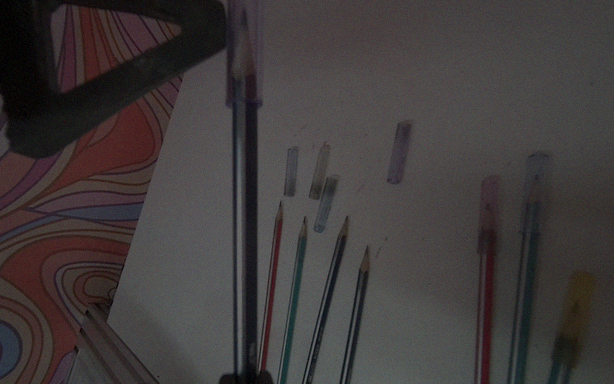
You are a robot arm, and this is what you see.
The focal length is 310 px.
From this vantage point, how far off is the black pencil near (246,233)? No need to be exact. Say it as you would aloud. nine centimetres
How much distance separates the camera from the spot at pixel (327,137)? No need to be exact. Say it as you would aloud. thirty-two centimetres
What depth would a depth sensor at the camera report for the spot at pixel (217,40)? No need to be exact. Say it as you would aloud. eleven centimetres
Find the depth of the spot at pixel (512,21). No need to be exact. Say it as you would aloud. twenty-six centimetres
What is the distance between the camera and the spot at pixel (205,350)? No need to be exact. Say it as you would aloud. thirty-two centimetres
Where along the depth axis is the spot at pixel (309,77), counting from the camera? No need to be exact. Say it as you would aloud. thirty-five centimetres
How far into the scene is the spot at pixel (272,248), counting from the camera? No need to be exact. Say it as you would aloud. thirty-one centimetres
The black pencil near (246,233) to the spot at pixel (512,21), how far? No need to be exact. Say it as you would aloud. twenty-seven centimetres
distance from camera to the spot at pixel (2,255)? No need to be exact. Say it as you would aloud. thirty-seven centimetres
